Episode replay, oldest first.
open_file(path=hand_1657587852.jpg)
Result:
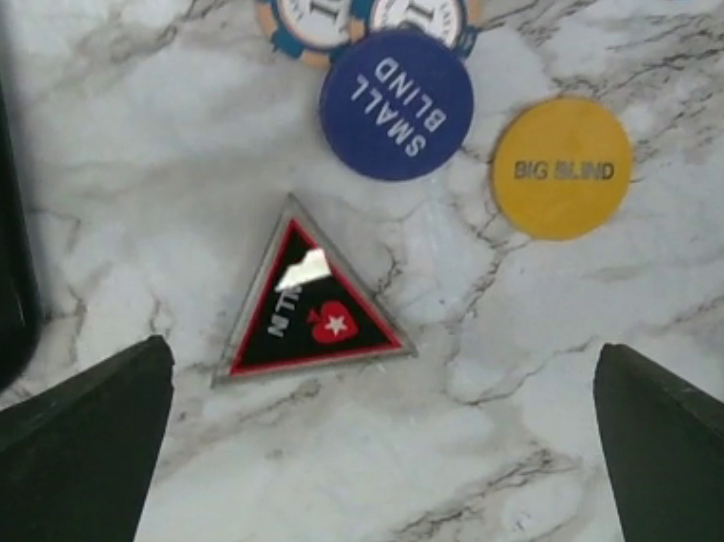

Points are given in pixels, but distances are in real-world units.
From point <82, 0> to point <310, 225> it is ninety-two millimetres.
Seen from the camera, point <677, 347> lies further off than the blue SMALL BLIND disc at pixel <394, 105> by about forty-seven millimetres.
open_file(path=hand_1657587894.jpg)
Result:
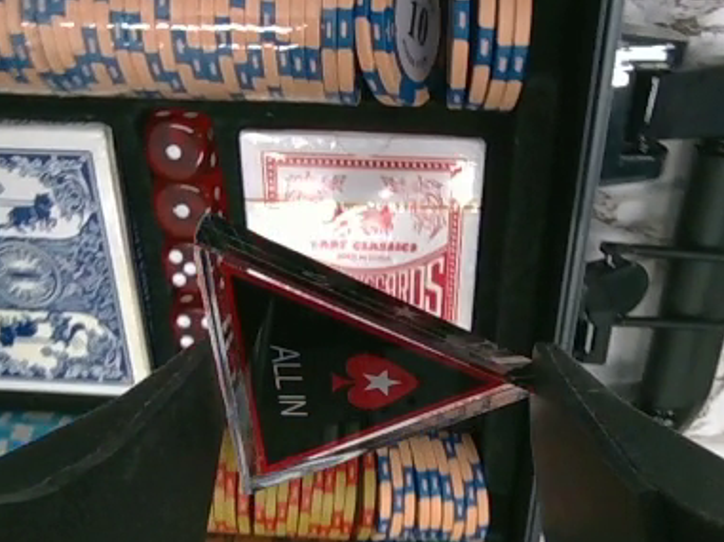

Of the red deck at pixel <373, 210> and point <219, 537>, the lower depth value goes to the red deck at pixel <373, 210>.
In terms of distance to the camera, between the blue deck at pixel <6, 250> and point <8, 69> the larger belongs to the blue deck at pixel <6, 250>.
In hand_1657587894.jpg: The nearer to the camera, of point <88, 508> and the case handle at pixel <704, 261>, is point <88, 508>.
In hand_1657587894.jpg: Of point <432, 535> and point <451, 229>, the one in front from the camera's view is point <451, 229>.
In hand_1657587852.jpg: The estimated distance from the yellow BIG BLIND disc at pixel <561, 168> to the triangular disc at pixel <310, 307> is ninety-four millimetres.
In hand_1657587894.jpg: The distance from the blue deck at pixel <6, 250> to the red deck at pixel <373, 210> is one hundred nine millimetres.
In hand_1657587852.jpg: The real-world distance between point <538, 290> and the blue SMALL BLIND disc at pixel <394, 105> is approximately eighty-five millimetres.
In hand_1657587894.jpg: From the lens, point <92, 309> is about two hundred thirty-three millimetres away.
